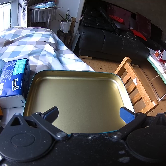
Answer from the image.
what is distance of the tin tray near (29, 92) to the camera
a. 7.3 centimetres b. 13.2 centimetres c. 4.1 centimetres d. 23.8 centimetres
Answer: d
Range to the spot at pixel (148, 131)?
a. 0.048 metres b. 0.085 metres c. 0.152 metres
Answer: a
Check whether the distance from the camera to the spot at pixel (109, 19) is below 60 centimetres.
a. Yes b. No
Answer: b
